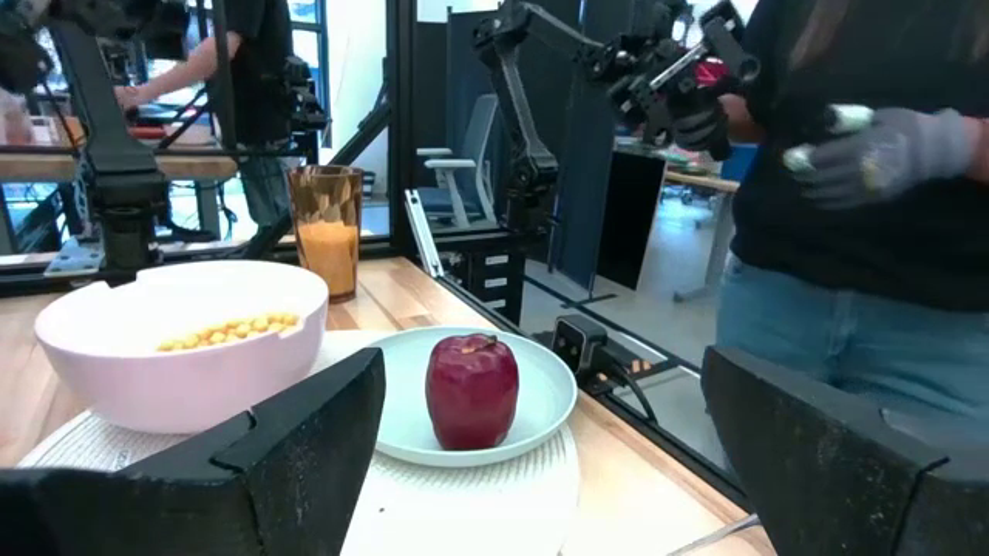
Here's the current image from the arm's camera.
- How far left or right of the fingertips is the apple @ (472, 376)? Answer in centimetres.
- For the apple @ (472, 376): 2.8cm left.
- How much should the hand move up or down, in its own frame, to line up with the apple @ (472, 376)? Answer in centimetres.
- Move 11.2cm down.
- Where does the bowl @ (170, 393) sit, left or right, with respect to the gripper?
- Looks like left.
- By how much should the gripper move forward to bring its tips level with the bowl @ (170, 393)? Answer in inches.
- 6.7in in the pointing direction.
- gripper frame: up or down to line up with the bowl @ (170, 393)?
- Move down.
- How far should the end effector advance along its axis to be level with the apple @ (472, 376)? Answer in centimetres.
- 18.8cm from the fingertips.
